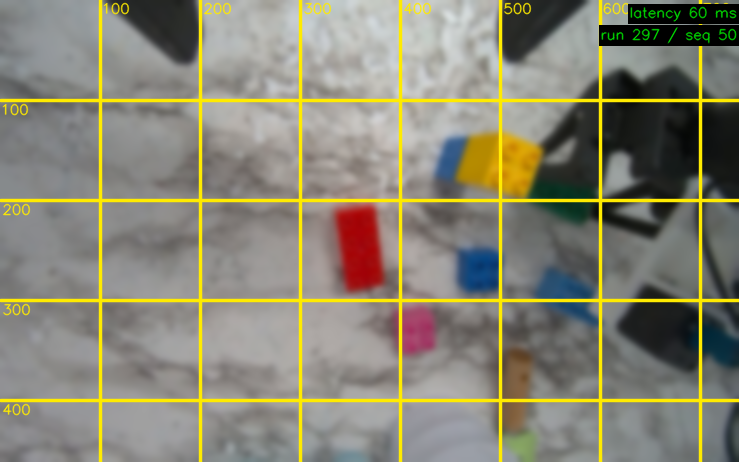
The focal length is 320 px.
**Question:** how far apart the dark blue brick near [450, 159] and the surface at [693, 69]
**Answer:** ~25.2 centimeters

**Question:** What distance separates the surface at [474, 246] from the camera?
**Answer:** ~29.5 centimeters

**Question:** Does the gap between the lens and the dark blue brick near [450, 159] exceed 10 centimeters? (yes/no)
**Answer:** yes

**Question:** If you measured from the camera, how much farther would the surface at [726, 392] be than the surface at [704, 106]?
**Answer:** ~20.9 centimeters

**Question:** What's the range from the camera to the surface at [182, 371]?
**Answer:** ~26.9 centimeters

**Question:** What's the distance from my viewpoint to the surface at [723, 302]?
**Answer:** ~18.2 centimeters

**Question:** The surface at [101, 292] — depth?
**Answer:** ~24.3 centimeters

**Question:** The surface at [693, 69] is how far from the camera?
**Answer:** ~29.6 centimeters

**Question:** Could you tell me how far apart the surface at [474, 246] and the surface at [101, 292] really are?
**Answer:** ~31.2 centimeters

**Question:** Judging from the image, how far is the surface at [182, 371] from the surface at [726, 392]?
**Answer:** ~60.5 centimeters

